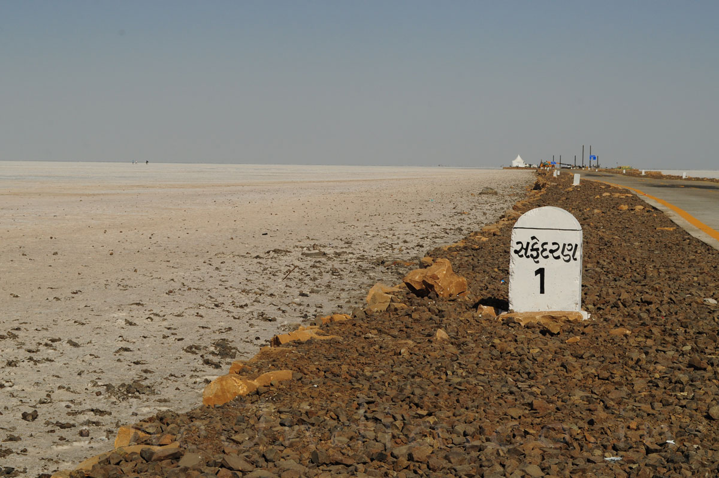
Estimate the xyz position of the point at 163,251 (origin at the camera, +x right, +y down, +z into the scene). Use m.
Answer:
(-4.00, 0.26, 13.83)

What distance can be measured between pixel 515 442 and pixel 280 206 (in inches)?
919

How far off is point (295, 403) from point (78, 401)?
1.91 meters

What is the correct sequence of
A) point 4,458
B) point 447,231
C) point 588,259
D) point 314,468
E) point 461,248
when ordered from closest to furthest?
point 314,468, point 4,458, point 588,259, point 461,248, point 447,231

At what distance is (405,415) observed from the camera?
4.24 metres

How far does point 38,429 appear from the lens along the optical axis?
188 inches

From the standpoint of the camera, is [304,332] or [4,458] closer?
[4,458]

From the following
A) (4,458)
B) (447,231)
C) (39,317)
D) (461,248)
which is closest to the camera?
(4,458)

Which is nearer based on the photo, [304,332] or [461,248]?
[304,332]

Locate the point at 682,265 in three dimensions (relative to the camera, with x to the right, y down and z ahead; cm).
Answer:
(452, 37, 946)

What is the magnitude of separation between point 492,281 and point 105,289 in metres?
5.52

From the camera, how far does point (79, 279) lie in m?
10.6

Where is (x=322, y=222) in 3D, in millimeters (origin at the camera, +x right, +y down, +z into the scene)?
(-1090, -496, 19984)

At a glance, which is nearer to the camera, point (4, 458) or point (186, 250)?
point (4, 458)

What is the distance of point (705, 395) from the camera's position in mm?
4445

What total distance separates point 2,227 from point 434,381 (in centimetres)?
1628

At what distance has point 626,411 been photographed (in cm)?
427

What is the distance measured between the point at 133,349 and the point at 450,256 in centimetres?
632

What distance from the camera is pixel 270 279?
1088 cm

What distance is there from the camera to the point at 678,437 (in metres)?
3.86

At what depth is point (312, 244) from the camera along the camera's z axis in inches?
589

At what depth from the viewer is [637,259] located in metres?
10.1

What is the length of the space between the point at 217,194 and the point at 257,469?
31795mm
